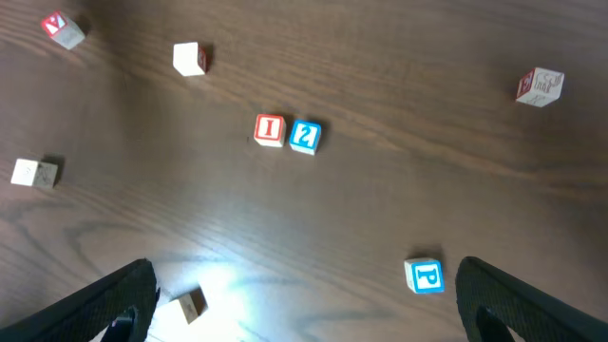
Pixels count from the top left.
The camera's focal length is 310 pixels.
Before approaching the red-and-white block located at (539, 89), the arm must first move 25.9 cm right and 1.2 cm up.
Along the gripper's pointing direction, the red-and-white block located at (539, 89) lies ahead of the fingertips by 27.1 cm.
